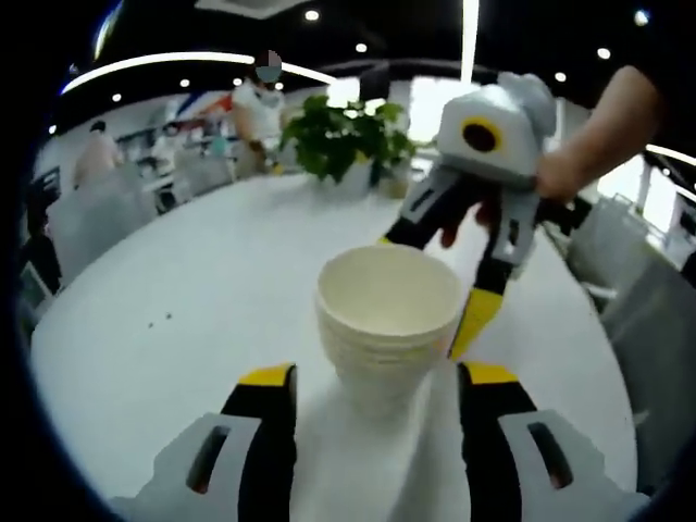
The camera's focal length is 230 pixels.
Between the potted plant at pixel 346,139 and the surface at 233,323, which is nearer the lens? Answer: The surface at 233,323, I think.
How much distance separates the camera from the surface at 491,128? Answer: 10.6 centimeters, roughly.
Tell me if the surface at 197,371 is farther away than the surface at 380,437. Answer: Yes.
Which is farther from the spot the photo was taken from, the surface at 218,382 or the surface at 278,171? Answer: The surface at 278,171 is farther.
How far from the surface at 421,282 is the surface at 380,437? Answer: The distance is about 12.2 centimeters.
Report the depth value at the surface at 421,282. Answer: I'd estimate 13.8 centimeters.
